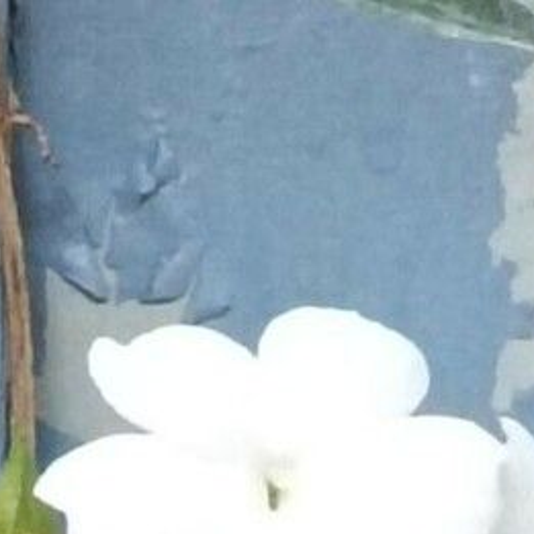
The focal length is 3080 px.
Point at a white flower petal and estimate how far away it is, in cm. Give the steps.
Pixel: (150, 518)
Opposite edges: (46, 502), (267, 514)
Size in pixels = √((267 − 46)² + (514 − 502)²) = 221 px
Real size ≈ 2.2 cm
Distance from the camera = focal length × real size / size in pixels = 3080 × 2.2 / 221 = 30.7 cm
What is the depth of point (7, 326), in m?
0.38
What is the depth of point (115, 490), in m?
0.31
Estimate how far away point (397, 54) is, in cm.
38.3
